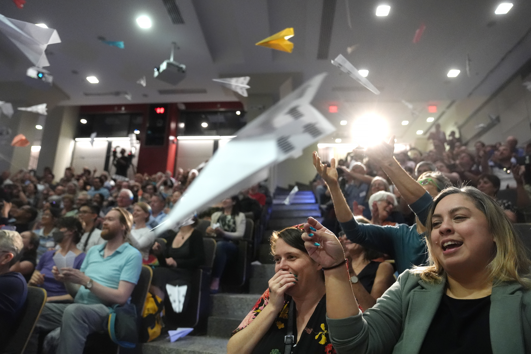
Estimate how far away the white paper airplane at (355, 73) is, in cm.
124.1
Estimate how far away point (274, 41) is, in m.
1.865
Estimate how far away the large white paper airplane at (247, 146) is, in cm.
43.0
